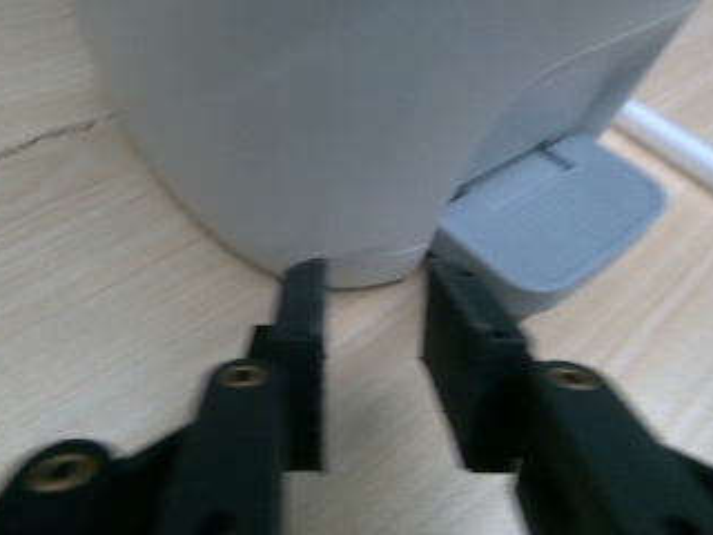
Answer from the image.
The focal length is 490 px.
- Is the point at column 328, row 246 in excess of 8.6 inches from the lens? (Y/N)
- N
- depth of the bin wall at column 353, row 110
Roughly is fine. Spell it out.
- four inches
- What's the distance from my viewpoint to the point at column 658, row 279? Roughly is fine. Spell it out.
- seven inches
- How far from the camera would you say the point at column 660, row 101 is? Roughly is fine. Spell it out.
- nine inches
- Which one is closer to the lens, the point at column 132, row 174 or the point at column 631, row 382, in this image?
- the point at column 631, row 382
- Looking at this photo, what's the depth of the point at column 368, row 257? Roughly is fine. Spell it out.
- five inches
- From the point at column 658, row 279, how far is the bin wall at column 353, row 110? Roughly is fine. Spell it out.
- five inches
